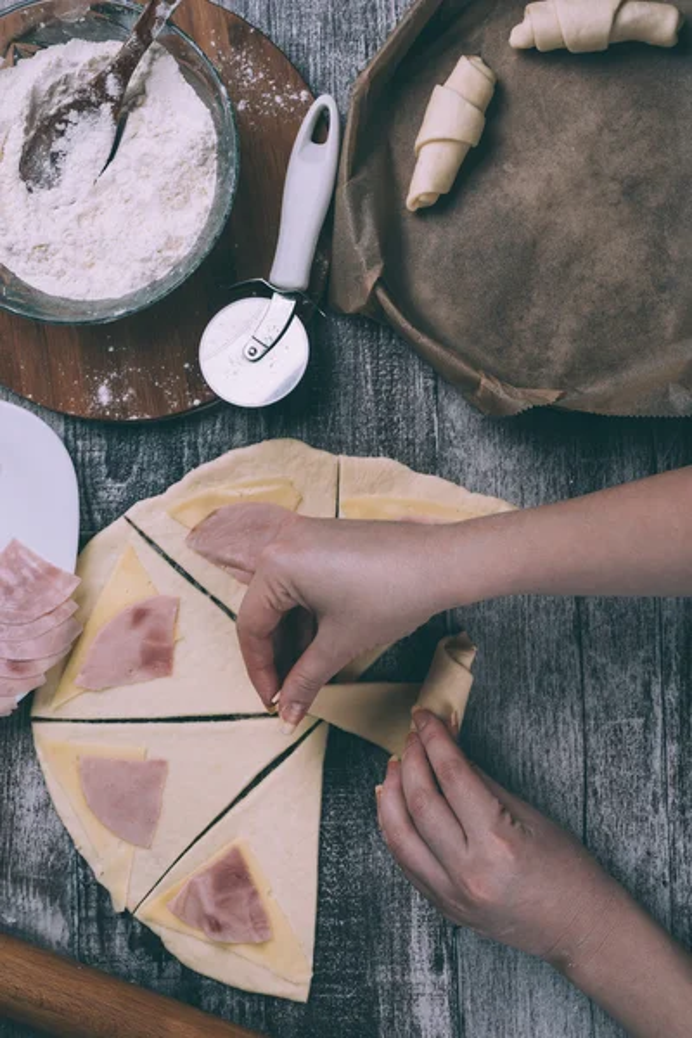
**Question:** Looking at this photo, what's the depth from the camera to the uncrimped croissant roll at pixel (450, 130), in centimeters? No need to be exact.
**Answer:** 74

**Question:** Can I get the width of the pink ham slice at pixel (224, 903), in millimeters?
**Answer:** 64

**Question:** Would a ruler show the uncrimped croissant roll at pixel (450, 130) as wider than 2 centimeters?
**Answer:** yes

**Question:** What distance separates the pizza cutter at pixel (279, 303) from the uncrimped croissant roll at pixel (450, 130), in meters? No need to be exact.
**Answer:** 0.15

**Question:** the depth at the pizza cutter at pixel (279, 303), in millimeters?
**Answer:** 763

